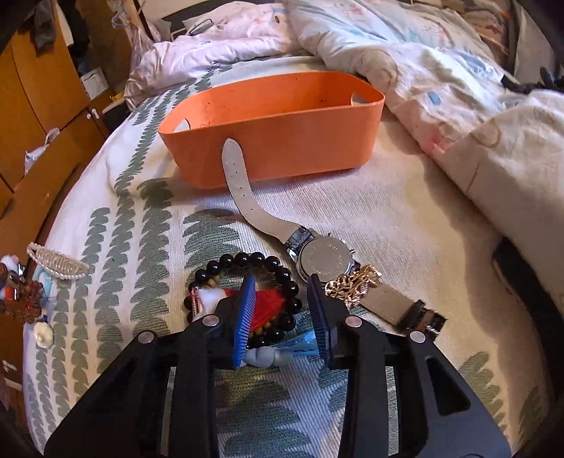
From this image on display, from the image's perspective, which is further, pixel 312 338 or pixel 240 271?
pixel 240 271

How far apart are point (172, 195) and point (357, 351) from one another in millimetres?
214

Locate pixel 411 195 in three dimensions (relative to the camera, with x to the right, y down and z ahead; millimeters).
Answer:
(112, -26, 158)

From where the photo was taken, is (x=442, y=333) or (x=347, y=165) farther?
(x=347, y=165)

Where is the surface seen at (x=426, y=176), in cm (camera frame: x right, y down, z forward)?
(13.6, -4.6, 16.5)

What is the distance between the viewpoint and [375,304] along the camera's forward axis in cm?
11.2

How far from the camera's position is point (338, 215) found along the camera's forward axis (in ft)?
0.530

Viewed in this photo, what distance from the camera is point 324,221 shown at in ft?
0.529

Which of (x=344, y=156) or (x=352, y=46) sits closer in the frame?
(x=344, y=156)

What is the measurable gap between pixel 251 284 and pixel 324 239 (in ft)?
0.202

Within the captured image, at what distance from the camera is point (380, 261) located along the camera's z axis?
0.435 feet

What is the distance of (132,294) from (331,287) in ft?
0.517

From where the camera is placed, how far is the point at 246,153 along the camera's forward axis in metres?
0.153

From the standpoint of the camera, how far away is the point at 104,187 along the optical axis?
0.894 ft

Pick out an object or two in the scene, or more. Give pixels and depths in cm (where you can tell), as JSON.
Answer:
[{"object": "watch", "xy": [323, 261], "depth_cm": 13.5}, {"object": "red tassel", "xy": [270, 307], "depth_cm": 11.5}, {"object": "orange basket", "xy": [282, 141], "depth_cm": 14.7}, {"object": "black bead bracelet", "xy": [247, 264]}]

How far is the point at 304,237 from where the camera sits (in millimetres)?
146

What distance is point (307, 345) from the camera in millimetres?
102

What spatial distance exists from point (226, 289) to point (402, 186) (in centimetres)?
16.1
